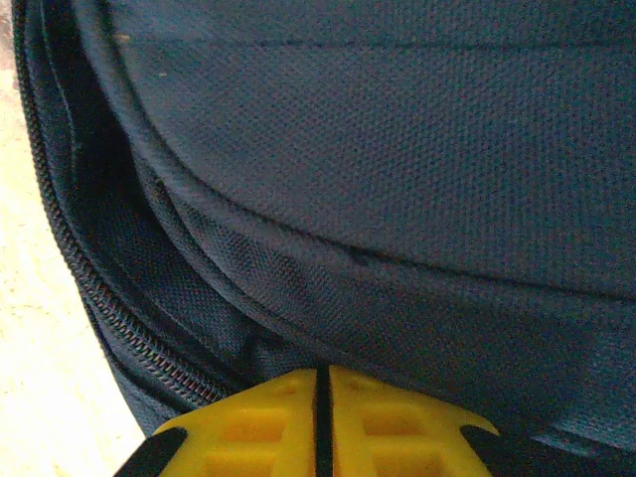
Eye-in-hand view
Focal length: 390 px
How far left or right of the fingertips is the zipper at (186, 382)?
32 mm left
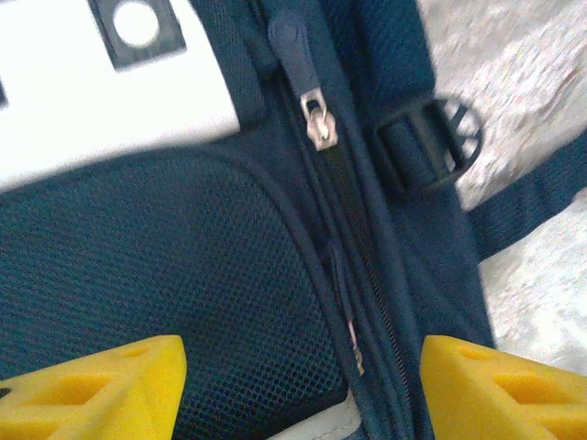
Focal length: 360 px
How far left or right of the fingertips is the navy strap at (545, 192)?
121 mm right
